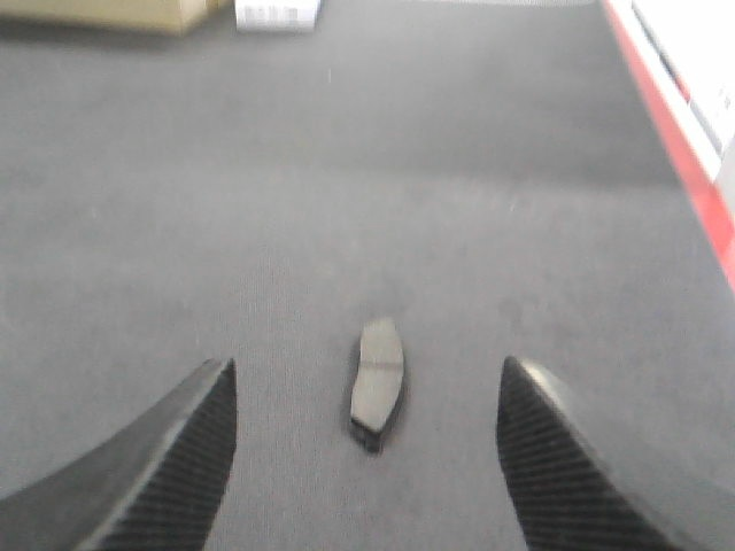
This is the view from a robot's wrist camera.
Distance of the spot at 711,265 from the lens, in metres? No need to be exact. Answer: 0.52 m
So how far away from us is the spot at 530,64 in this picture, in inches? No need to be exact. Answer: 36 in
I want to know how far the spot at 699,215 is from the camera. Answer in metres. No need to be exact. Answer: 0.59 m
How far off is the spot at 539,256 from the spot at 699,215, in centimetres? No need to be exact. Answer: 19 cm
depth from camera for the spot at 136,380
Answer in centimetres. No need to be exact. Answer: 42 cm
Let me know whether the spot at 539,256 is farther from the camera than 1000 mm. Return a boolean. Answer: False
